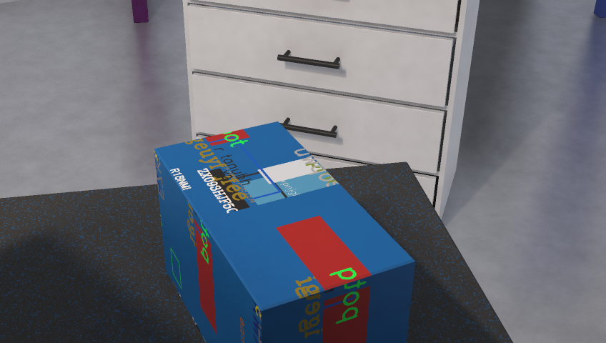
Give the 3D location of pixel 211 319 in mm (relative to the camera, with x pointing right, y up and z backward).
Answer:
(-41, -67, -354)

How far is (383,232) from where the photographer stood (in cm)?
32.5

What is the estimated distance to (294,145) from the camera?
0.385m

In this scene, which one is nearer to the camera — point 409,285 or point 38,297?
point 409,285

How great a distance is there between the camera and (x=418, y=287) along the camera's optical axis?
16.31 inches

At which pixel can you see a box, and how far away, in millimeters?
[276, 245], 316 millimeters

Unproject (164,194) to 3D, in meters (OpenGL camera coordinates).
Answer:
(-0.069, -0.011, -0.384)

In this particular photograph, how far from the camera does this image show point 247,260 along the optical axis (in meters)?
0.308

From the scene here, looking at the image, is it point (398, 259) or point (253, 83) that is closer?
point (398, 259)

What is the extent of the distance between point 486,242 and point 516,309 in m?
0.197

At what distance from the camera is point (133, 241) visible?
445 mm

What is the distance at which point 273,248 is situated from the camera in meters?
0.315

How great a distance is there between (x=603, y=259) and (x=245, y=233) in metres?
1.346

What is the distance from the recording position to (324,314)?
301 mm

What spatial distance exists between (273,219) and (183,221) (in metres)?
0.052

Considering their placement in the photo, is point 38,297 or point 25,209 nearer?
point 38,297

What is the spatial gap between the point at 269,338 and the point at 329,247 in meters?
0.046

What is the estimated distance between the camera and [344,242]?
31.9 centimetres
